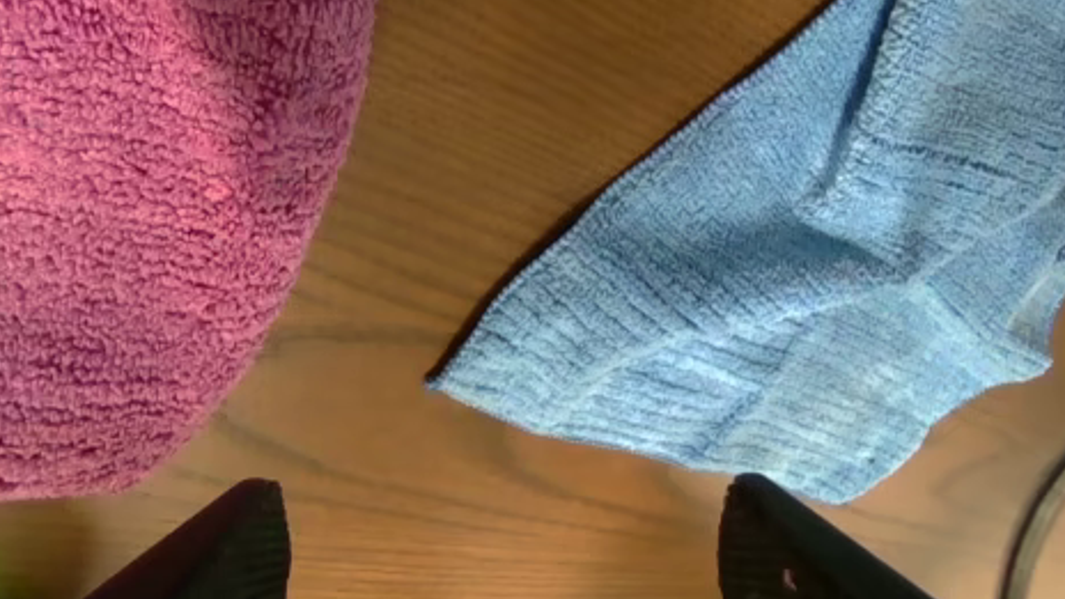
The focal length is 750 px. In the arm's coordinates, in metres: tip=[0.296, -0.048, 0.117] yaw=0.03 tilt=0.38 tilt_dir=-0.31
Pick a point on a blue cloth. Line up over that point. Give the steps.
Blue cloth: at (809, 281)
Spot straight below the gripper: (314, 124)
Offset right in the picture: about 0.182 m
Offset up in the picture: about -0.090 m
Picture right, in the arm's axes = (cos(yaw), sin(yaw)) = (cos(0.03), sin(0.03)) = (1.000, 0.030)
Picture up, in the arm's axes = (-sin(yaw), cos(yaw)) = (-0.030, 1.000)
Move = offset right * picture right + offset up * picture up = 0.182 * (1.000, 0.030) + (-0.090) * (-0.030, 1.000) = (0.185, -0.085) m
Target = tip + move = (0.296, -0.048) + (0.185, -0.085) = (0.481, -0.133) m
Length of the move = sqrt(0.185^2 + (-0.085)^2) = 0.204 m
Already lined up (within 0.02 m)? 0.204 >= 0.02, so no
